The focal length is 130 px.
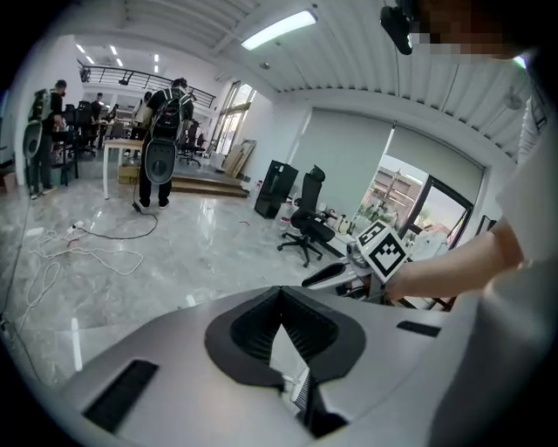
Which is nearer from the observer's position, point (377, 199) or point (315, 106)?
point (377, 199)

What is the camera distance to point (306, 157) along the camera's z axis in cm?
268.7

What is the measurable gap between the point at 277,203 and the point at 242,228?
3.121 feet

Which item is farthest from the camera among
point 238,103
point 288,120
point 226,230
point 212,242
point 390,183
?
point 238,103

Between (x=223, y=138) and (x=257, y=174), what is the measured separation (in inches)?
138.25

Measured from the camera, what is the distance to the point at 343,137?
218.5 cm

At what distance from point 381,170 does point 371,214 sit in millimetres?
818

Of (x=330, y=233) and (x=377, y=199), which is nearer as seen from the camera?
(x=330, y=233)

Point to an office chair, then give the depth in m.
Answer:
(305,231), 1.656 m

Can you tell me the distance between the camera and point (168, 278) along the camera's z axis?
747 millimetres

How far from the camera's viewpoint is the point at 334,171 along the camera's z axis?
93.76 inches

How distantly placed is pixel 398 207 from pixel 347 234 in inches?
40.98

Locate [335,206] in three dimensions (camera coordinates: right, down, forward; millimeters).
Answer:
(1078, -312, 2430)

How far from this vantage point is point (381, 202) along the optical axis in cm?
200.1

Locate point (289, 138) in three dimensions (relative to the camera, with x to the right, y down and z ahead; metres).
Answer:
(0.234, -1.939, 2.721)

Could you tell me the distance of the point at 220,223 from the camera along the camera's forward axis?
1738 mm

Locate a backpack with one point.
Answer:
(164, 144)

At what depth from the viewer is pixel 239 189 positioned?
3374 mm

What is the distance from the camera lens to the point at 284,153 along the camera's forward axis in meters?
2.841
